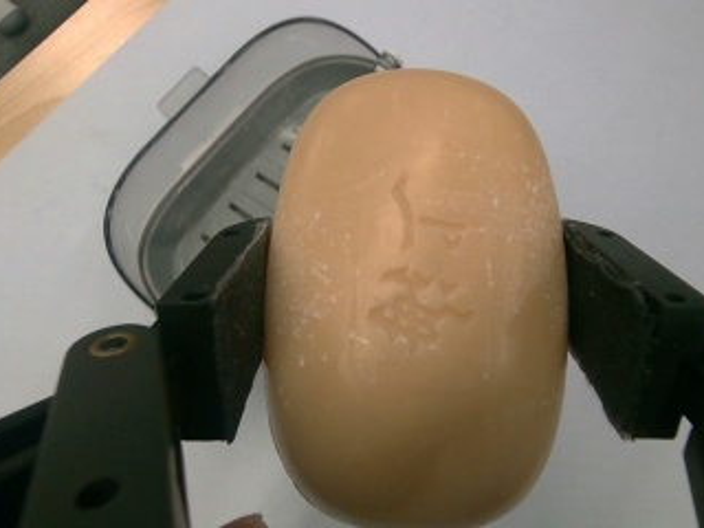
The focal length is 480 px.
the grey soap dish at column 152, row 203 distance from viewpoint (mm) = 181
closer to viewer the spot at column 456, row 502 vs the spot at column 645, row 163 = spot at column 456, row 502
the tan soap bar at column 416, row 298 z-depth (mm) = 75
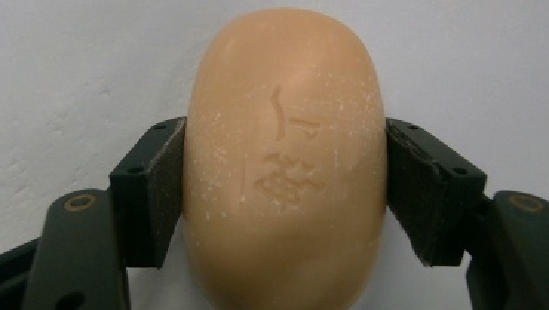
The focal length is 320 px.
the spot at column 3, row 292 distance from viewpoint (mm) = 61
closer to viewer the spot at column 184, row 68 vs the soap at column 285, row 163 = soap at column 285, row 163
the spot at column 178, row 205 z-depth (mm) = 88
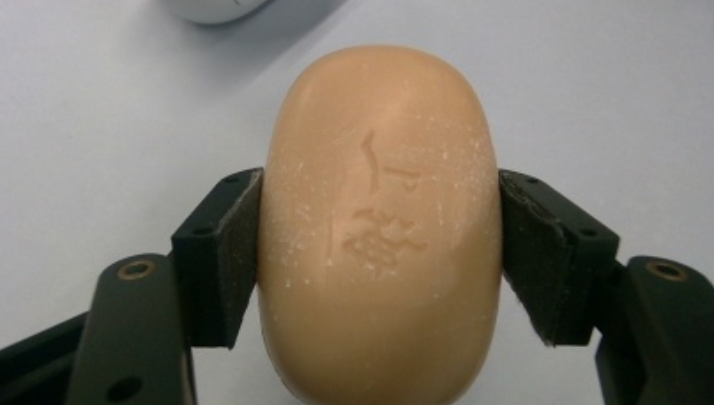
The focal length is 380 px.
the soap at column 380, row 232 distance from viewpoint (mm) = 76
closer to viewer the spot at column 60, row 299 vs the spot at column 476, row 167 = spot at column 476, row 167
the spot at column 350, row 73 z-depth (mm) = 89
